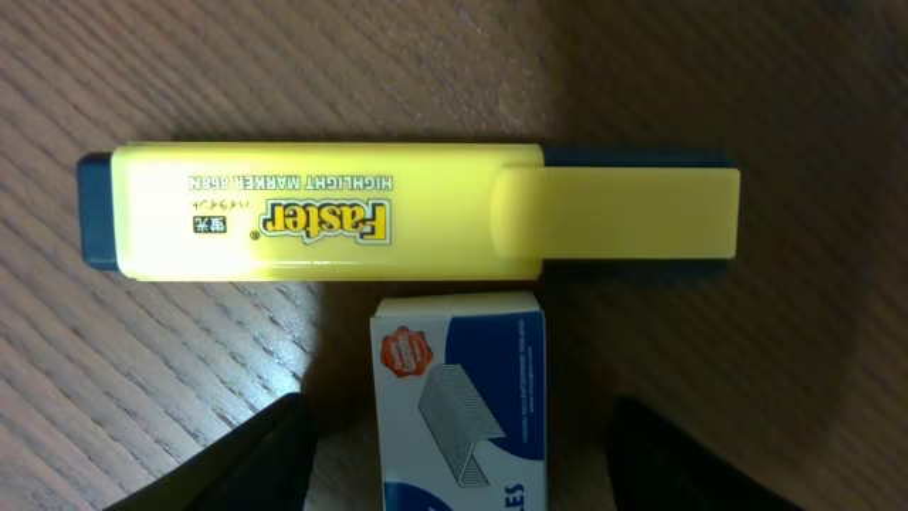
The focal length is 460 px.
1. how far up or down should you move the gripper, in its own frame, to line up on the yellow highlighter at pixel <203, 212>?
up: 1.7 inches
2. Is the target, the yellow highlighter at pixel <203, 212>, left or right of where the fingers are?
left
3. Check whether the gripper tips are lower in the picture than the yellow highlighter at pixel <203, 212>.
yes
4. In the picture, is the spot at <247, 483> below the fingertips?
yes
